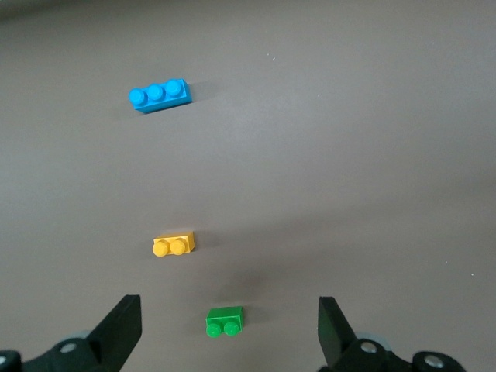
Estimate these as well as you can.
If you faced the camera, which of your ears, right or left, would be farther from the longer blue plastic three-stud brick located at 171,93?
A) right
B) left
Answer: B
Which thirds line could the longer blue plastic three-stud brick located at 171,93 reach without crossing the centre of the frame: right or left?
A) left
B) right
Answer: A
If this image loads line by line from the top down, which of the block located at 222,319 or the longer blue plastic three-stud brick located at 171,93 appears on screen first?
A) the block
B) the longer blue plastic three-stud brick
Answer: B
If you slide a sheet of paper down over the printed photo from its top edge, which of the block located at 222,319 or the longer blue plastic three-stud brick located at 171,93 gets hidden first?
A) the block
B) the longer blue plastic three-stud brick
Answer: B
